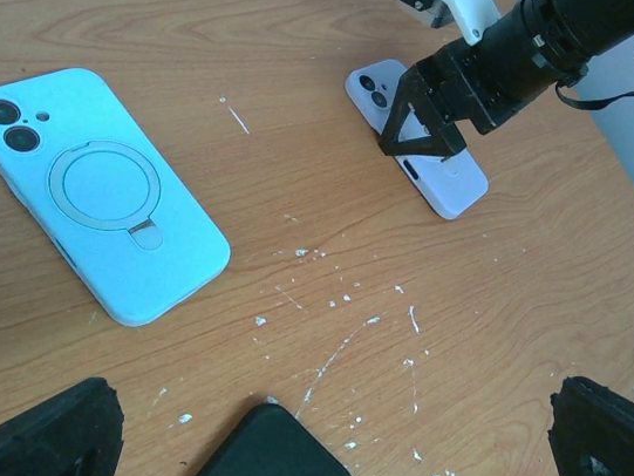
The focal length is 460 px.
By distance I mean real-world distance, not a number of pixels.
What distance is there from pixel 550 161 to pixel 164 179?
0.417 metres

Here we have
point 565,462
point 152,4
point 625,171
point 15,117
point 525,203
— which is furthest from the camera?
point 625,171

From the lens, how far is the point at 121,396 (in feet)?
0.756

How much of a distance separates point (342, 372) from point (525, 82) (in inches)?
8.77

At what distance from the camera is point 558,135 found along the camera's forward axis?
0.527 metres

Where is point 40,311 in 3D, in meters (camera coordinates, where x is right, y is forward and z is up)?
(-0.137, 0.230, -0.036)

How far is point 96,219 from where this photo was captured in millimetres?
247

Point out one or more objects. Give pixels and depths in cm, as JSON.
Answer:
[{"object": "table", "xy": [544, 308], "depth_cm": 39.9}]

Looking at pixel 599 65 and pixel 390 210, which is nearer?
pixel 390 210

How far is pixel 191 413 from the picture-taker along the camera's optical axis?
0.242 meters

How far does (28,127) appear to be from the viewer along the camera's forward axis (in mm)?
249

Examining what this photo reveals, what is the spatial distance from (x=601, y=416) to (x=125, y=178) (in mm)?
253

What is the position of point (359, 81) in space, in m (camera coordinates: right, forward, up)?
(0.036, 0.388, 0.133)

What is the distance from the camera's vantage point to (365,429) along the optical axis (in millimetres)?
281

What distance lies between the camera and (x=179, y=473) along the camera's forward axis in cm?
22.9

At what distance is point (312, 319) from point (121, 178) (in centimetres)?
14.1

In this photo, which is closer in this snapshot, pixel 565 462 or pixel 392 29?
pixel 565 462

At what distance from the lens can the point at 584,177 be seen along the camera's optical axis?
1.699ft
